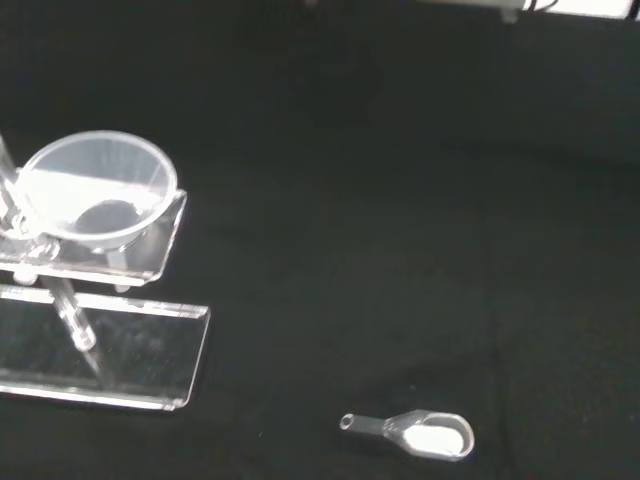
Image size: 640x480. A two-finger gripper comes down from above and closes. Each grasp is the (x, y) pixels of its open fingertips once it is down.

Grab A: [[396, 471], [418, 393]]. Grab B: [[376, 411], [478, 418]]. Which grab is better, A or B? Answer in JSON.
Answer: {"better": "A", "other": "slips"}

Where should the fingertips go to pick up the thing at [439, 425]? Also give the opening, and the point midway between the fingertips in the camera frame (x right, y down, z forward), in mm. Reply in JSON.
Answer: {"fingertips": [[392, 453], [465, 415]], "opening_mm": 72, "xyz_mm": [87, 158, 501]}

